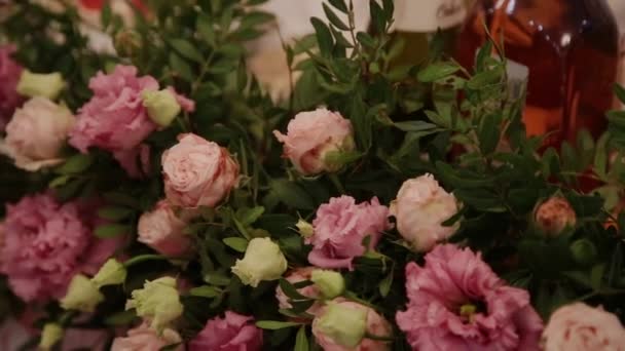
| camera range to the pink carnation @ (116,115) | 74.8 centimeters. |
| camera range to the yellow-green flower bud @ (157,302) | 68.3 centimeters. |
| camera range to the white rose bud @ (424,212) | 63.8 centimeters. |
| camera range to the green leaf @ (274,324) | 65.4 centimeters. |
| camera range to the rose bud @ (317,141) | 68.5 centimeters. |
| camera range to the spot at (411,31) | 87.4 centimeters. |
